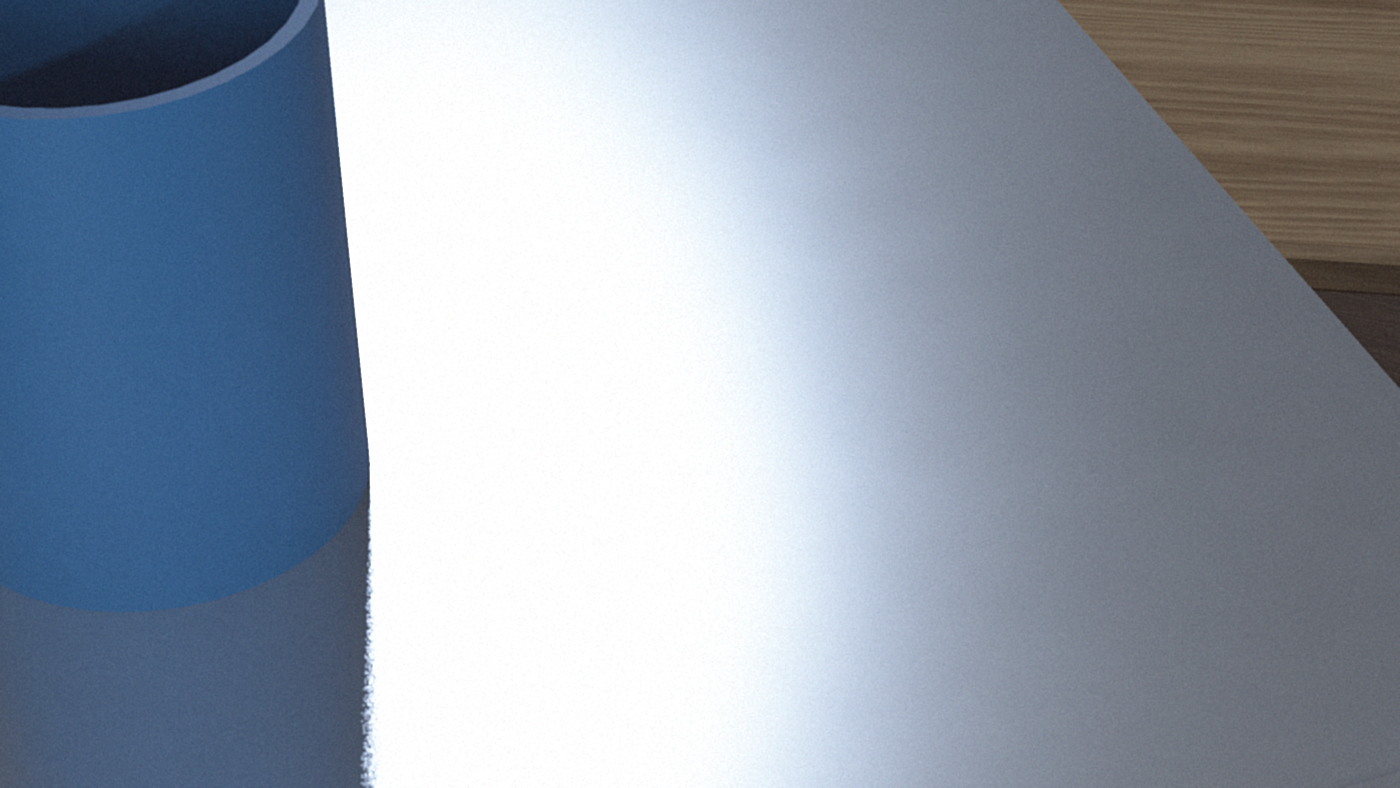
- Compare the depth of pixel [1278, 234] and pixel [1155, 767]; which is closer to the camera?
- Pixel [1155, 767] sits closer.
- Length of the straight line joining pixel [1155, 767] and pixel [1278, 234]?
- 134.5 centimeters or so.
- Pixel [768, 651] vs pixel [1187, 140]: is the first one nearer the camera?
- Yes.
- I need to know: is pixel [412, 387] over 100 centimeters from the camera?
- No.
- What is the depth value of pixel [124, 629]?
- Around 57.6 centimeters.
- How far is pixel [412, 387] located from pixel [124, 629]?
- It comes to 7.8 centimeters.
